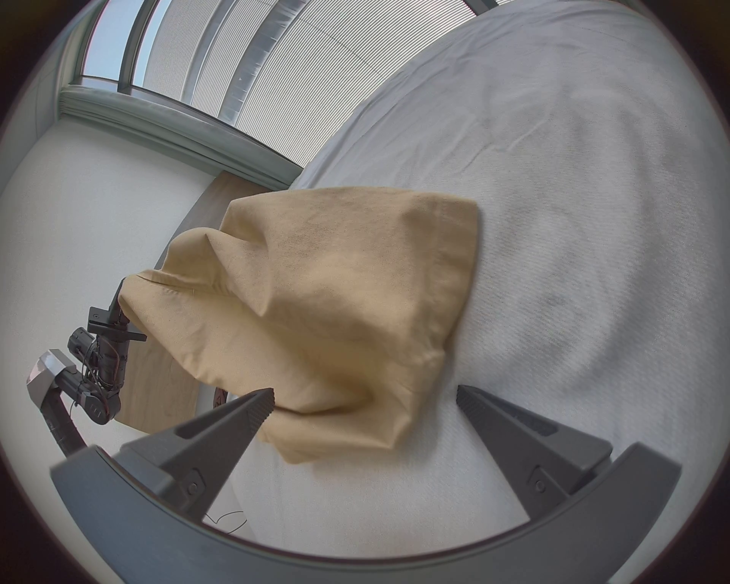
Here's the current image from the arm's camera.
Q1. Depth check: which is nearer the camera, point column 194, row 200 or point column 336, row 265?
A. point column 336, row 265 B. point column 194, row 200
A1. A

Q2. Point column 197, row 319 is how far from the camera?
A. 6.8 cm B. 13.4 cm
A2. B

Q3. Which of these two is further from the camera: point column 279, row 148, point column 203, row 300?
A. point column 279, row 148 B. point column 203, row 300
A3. A

